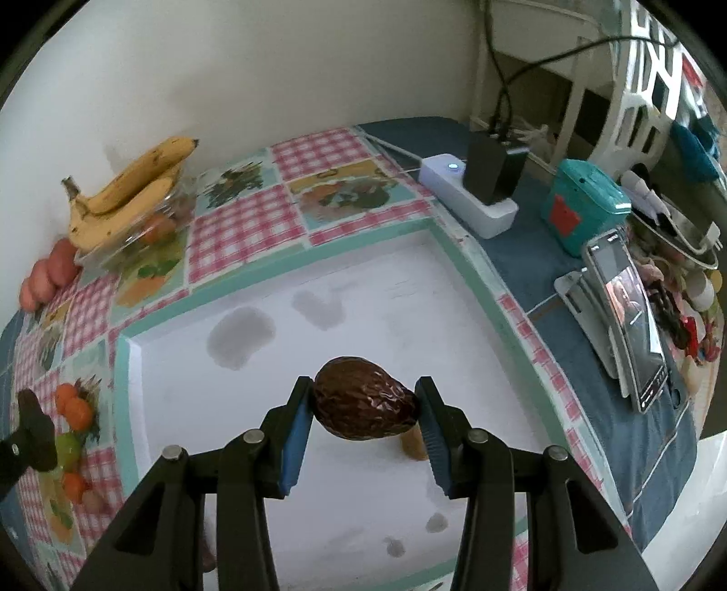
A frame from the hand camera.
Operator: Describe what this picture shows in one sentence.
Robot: A black gripper holds a shiny dark brown, roundish object above a white board with a pale green border, on a table with a checked, fruit-patterned cover, with bananas, a power strip and a phone nearby.
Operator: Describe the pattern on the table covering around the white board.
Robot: It has red-and-white checked squares alternating with pictures of fruit.
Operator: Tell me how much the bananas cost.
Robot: I can't tell what the bananas cost from the photo.
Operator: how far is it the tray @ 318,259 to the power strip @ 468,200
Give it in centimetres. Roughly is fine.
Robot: It comes to 15 centimetres.
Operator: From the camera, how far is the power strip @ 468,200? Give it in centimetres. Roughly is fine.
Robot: That's 24 centimetres.
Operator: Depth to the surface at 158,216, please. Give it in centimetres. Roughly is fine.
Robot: 23 centimetres, roughly.
